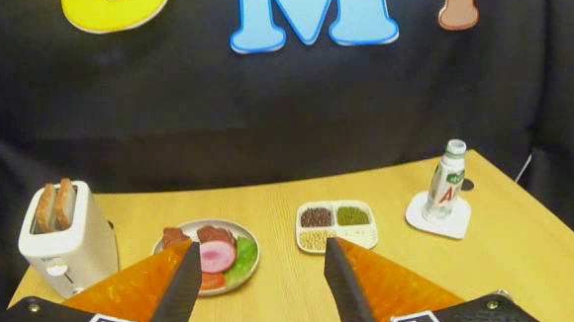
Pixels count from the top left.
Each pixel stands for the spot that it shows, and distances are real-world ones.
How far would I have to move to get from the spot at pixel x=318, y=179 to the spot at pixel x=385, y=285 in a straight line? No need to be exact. 0.71 metres
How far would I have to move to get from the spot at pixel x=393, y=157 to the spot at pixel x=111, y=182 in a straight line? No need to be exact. 0.72 metres
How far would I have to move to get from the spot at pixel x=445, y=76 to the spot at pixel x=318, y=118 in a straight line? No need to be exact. 0.34 metres
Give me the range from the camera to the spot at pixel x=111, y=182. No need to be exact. 0.73 metres
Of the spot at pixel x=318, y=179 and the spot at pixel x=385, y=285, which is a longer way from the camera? the spot at pixel x=318, y=179
